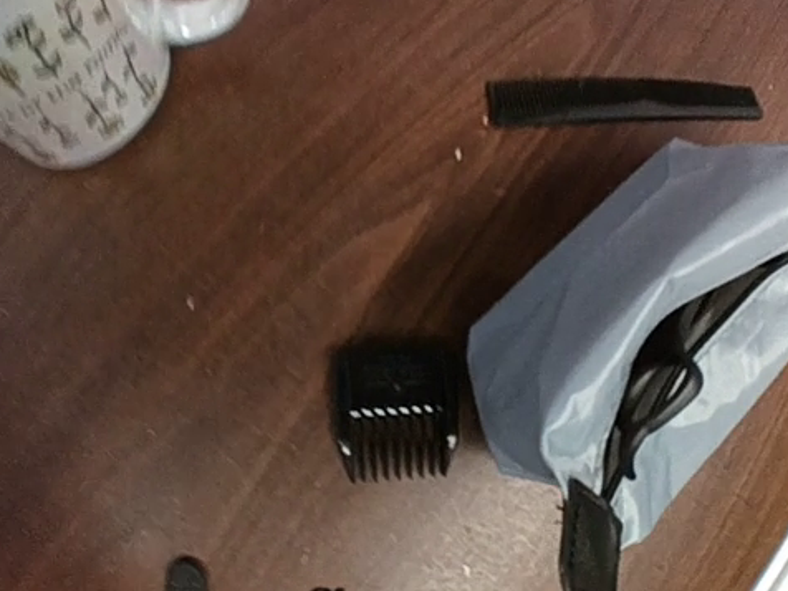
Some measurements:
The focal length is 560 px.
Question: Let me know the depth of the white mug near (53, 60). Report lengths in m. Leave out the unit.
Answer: 0.127

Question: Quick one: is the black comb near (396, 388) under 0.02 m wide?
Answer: Nope.

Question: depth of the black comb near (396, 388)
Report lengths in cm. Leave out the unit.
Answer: 21.5

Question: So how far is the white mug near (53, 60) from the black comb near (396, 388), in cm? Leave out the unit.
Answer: 17.0

